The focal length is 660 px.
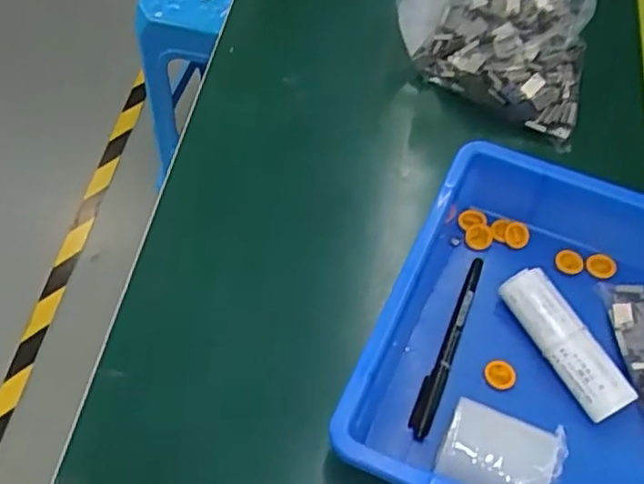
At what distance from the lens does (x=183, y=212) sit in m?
0.554

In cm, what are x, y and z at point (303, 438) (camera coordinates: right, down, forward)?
(-1.3, 13.6, 45.9)

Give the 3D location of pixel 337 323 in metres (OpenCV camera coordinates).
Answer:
(0.013, 0.065, 0.532)

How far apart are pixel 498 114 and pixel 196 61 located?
27.53 inches

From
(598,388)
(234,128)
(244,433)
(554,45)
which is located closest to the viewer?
(598,388)

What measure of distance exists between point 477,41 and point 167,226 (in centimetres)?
30.3

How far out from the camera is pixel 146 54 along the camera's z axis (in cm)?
119.4

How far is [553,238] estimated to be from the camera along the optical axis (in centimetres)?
49.6

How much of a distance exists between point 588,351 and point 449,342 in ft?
0.289

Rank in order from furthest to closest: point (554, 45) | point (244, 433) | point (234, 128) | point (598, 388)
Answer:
1. point (234, 128)
2. point (554, 45)
3. point (244, 433)
4. point (598, 388)

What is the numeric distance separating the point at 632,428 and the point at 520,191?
0.174 m

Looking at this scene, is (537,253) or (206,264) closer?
(537,253)

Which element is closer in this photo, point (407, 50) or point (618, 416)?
point (618, 416)

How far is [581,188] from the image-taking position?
454 mm

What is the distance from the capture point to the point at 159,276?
20.56 inches

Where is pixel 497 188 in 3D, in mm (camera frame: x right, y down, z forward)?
(128, -39, 485)

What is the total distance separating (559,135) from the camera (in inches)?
21.34

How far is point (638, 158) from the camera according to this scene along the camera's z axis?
21.29 inches

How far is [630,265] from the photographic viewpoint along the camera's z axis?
474 mm

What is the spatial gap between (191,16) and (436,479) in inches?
35.85

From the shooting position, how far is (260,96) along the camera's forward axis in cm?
59.6

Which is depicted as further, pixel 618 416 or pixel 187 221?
pixel 187 221

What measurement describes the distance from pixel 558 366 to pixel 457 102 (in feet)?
0.807
